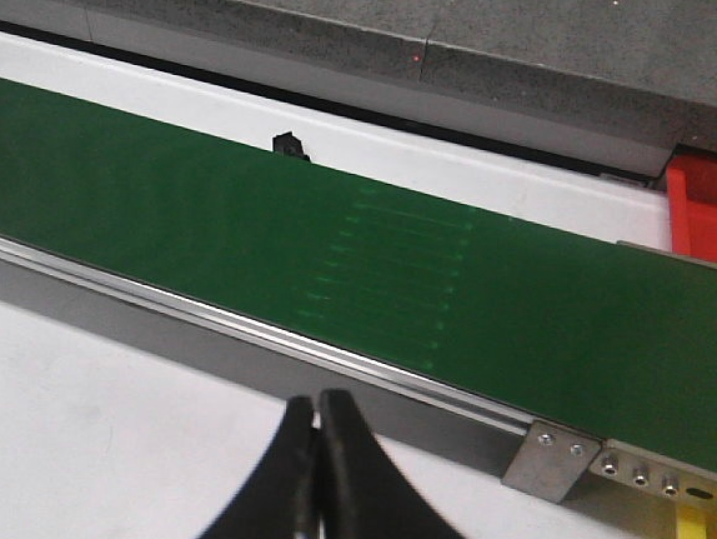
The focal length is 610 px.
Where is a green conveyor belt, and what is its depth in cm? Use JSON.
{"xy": [590, 334], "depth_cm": 34.6}
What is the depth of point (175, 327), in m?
0.391
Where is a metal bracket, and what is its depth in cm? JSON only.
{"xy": [555, 455], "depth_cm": 32.0}
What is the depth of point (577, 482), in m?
0.361
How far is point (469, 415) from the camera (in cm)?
32.5
